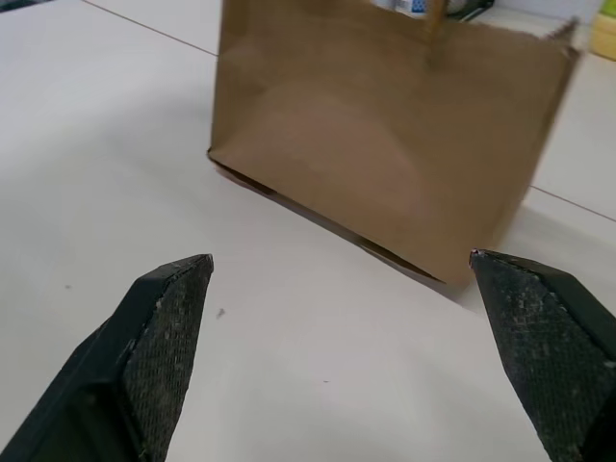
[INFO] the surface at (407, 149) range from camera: 20.6 cm
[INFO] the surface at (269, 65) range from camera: 23.8 cm
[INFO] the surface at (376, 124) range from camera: 21.2 cm
